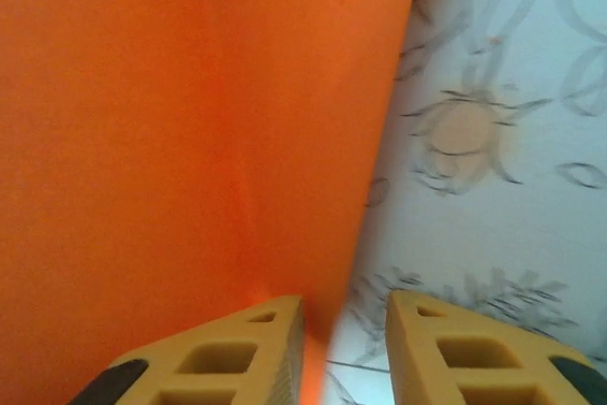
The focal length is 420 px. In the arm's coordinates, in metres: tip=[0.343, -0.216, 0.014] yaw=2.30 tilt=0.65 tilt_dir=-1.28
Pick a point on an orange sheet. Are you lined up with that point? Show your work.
Orange sheet: at (198, 48)
Going straight down, the gripper lands at: (363, 300)
Offset right in the image ≈ -0.039 m
Offset up in the image ≈ 0.059 m
Image right, in the arm's axes = (cos(yaw), sin(yaw)) = (cos(2.30), sin(2.30)) = (-0.666, 0.746)
Image up, in the arm's axes = (-sin(yaw), cos(yaw)) = (-0.746, -0.666)
Move = offset right × image right + offset up × image up = -0.039 × (-0.666, 0.746) + 0.059 × (-0.746, -0.666) = (-0.018, -0.068) m
New position = tip + move = (0.343, -0.216) + (-0.018, -0.068) = (0.325, -0.284) m
Distance to move = √((-0.018)² + (-0.068)²) = 0.070 m
Lined up (within 0.02 m)? 0.070 ≥ 0.02, so no
